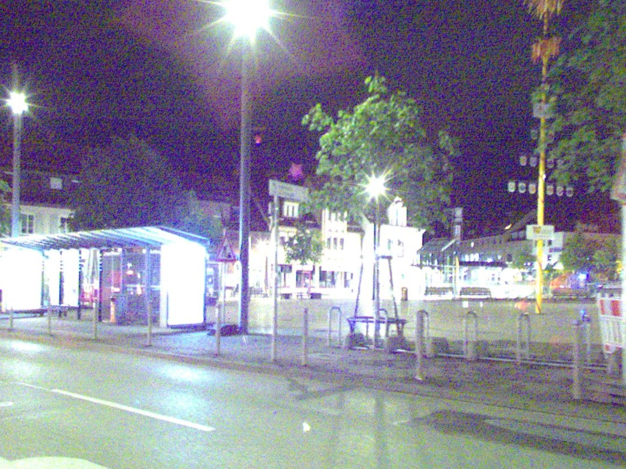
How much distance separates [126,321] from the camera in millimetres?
16889

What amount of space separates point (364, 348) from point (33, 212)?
113 ft

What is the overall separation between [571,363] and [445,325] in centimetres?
855

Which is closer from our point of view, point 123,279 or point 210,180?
point 123,279

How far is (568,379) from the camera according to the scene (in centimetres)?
839

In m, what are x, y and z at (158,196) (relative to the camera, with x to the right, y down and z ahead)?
(-8.41, -1.99, 31.68)

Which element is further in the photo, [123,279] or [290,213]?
[290,213]

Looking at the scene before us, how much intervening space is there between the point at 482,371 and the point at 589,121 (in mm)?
3922

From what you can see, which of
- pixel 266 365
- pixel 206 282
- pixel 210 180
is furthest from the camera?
pixel 210 180

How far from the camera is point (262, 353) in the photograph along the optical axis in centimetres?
1094

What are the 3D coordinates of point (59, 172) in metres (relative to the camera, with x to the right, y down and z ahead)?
(-18.33, -4.40, 41.51)

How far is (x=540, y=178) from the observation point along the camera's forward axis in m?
24.3

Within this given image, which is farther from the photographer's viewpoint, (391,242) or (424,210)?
(391,242)

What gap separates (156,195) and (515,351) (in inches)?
1120

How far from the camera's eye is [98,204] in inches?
1204

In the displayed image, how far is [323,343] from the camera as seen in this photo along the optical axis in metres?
12.3

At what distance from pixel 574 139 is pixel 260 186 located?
4853 centimetres

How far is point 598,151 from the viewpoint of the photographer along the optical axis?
9579 millimetres

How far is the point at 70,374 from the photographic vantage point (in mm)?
8649

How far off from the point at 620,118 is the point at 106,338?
11.0 m

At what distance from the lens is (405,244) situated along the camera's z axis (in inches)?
2595

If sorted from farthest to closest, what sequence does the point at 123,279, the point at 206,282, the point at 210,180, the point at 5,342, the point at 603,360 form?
the point at 210,180 > the point at 123,279 > the point at 206,282 > the point at 5,342 > the point at 603,360

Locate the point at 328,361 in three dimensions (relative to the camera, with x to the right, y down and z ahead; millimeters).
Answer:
(250, 2079, 9870)
